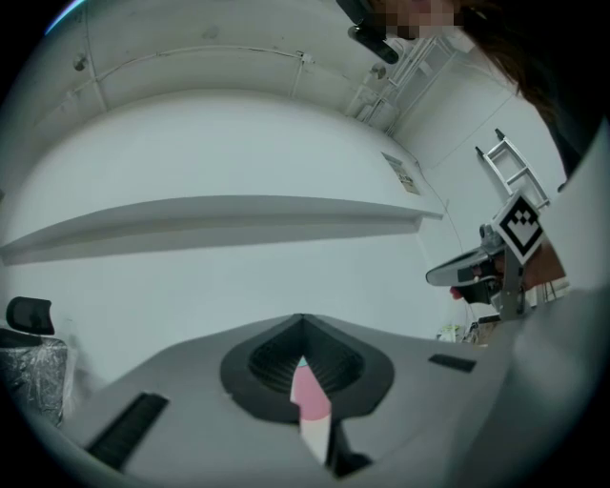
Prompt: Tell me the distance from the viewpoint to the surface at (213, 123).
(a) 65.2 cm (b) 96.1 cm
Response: a

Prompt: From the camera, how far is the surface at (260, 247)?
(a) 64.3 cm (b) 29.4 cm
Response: a

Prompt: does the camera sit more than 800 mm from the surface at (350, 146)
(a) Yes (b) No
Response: a

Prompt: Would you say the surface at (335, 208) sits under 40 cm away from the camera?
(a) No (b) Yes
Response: a

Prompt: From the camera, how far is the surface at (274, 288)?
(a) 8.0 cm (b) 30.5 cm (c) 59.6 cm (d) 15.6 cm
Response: c

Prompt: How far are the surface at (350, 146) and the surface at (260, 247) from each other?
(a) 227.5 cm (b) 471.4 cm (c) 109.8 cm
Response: c

